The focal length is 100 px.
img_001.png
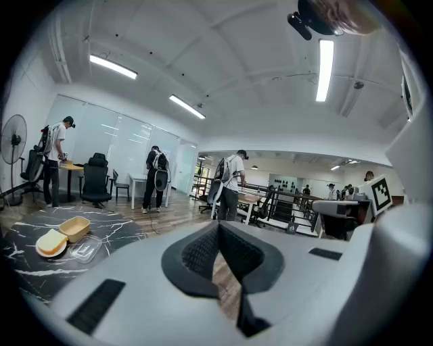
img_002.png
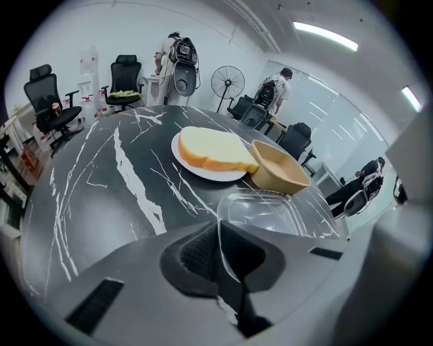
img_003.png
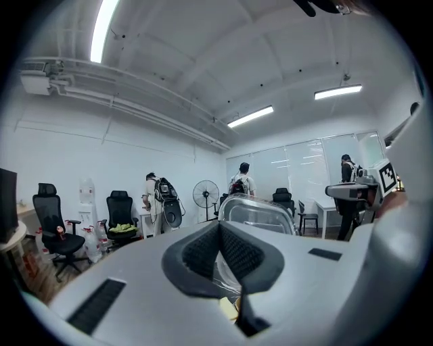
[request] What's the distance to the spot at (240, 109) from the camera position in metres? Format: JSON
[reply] {"estimate_m": 2.85}
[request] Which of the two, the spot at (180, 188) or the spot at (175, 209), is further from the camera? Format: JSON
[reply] {"estimate": "spot at (180, 188)"}
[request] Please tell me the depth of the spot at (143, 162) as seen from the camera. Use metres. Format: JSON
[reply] {"estimate_m": 2.03}
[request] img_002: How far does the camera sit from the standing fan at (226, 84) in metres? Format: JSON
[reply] {"estimate_m": 1.92}
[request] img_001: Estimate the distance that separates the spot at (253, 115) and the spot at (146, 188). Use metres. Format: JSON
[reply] {"estimate_m": 3.90}
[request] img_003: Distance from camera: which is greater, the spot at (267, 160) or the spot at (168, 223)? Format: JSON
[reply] {"estimate": "spot at (267, 160)"}
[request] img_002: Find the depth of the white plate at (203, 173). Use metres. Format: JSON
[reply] {"estimate_m": 0.15}
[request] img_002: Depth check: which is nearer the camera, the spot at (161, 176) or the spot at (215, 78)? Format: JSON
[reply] {"estimate": "spot at (161, 176)"}
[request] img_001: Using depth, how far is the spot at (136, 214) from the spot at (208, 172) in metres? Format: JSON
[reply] {"estimate_m": 3.88}
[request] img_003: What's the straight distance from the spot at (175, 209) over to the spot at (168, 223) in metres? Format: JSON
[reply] {"estimate_m": 0.26}
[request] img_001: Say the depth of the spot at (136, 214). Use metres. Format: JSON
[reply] {"estimate_m": 1.79}
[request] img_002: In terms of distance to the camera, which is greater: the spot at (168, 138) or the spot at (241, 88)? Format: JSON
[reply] {"estimate": "spot at (241, 88)"}
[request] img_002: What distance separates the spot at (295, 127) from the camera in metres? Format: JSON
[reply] {"estimate_m": 1.54}
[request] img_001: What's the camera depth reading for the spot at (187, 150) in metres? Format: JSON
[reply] {"estimate_m": 4.59}
